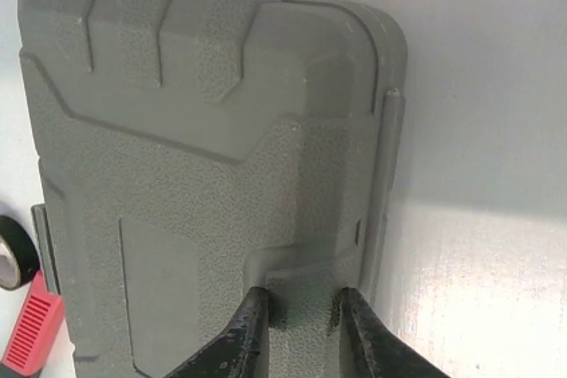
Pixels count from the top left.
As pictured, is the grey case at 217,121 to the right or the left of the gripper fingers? left
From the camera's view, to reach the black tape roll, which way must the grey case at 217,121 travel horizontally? left
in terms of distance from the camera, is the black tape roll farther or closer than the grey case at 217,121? farther
